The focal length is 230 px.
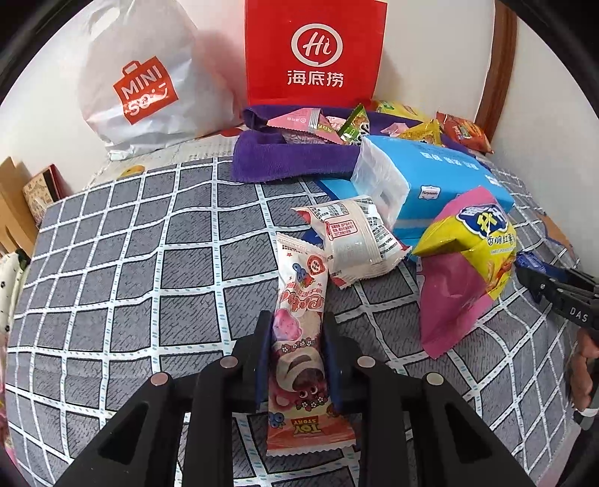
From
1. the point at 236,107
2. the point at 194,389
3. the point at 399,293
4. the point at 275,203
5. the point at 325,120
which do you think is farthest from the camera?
the point at 236,107

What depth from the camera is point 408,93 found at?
0.41 m

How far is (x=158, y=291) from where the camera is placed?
13.1cm

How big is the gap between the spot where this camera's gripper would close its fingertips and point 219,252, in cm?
7.1

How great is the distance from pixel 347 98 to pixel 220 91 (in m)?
0.22

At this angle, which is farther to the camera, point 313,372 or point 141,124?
point 141,124

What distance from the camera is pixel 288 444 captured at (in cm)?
7.6

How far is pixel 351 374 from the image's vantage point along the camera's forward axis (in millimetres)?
73

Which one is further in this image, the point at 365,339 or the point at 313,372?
the point at 365,339

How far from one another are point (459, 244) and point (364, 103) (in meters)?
0.36

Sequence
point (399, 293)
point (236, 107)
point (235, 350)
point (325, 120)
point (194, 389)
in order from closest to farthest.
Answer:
point (194, 389) → point (235, 350) → point (399, 293) → point (325, 120) → point (236, 107)

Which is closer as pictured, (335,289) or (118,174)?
(335,289)

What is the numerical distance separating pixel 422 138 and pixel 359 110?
110 millimetres

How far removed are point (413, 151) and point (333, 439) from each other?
204 millimetres

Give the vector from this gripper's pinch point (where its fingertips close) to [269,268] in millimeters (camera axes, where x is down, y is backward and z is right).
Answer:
(-29, -18, -16)

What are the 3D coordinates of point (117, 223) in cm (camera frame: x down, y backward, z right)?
(-3.5, -17.2, -17.2)

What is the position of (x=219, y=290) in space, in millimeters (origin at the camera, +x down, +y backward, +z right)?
(19, -137, -47)

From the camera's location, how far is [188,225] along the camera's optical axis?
17.0 centimetres

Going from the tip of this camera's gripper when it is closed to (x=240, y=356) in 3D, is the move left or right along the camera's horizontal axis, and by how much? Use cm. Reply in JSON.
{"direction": "left", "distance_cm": 2.1}

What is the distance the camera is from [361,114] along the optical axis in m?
0.22

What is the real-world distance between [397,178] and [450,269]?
0.07m

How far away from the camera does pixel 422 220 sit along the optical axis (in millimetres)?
156

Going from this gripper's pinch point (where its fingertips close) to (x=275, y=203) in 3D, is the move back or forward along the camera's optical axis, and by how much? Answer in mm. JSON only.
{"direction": "forward", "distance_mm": 60}

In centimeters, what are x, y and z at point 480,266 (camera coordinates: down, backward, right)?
(0.4, -9.6, 10.1)

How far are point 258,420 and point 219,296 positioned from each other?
0.08m

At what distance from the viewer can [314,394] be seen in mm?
89

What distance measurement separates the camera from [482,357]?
0.333 feet
